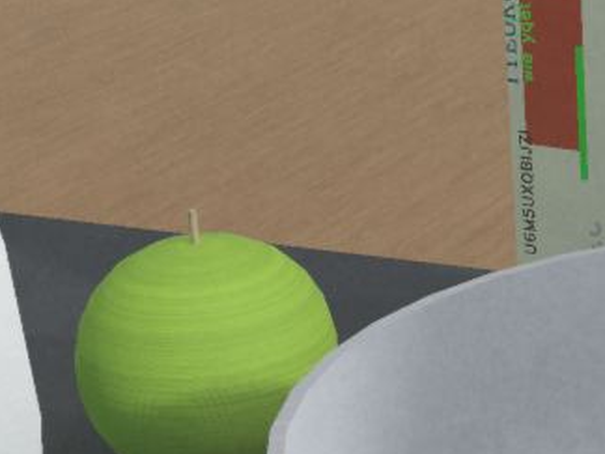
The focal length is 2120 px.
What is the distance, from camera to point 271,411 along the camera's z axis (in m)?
0.597

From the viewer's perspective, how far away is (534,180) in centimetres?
60.1

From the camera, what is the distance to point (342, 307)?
75.8cm

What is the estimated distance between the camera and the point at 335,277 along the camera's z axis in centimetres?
78.9

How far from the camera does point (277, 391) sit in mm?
596

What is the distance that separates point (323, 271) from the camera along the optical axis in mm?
795

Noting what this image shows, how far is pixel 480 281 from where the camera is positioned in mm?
440
